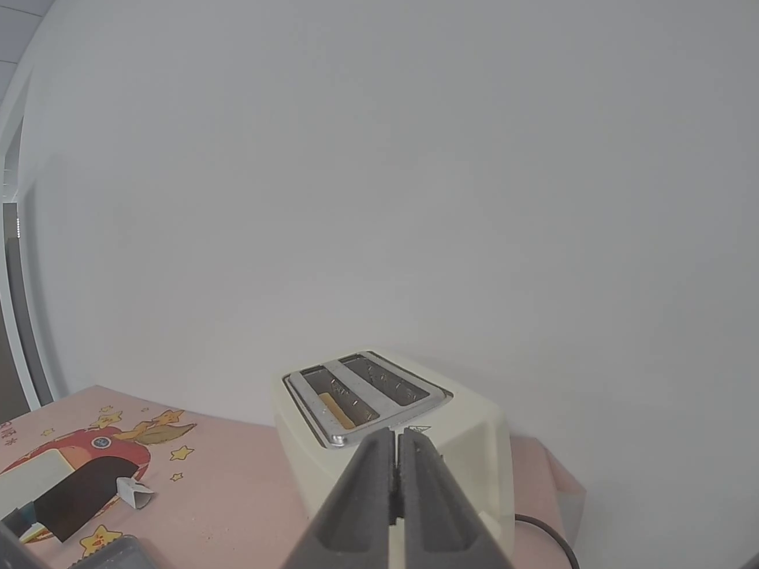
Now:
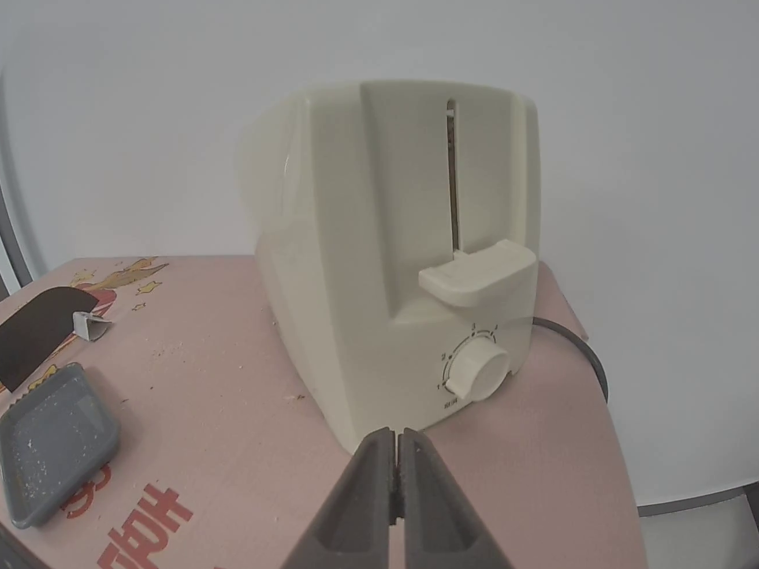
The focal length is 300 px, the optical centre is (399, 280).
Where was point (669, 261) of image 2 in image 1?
[652, 418]
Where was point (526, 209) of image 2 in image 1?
[498, 486]
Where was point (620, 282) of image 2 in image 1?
[608, 444]
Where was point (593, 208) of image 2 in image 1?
[577, 390]
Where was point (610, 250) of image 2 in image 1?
[596, 421]
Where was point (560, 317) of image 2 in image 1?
[542, 508]
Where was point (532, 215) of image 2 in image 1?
[504, 485]
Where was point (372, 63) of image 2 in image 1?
[378, 284]
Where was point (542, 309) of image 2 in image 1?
[523, 503]
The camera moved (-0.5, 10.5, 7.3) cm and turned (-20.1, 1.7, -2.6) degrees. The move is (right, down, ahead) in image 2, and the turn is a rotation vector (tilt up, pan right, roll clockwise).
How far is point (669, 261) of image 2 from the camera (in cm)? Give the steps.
In image 1: (652, 418)
Lens distortion: too large to triangulate
Depth by eye ≈ 28.5 cm
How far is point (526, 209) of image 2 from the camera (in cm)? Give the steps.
In image 1: (498, 486)
Lens distortion: too large to triangulate
Depth by eye ≈ 13.1 cm
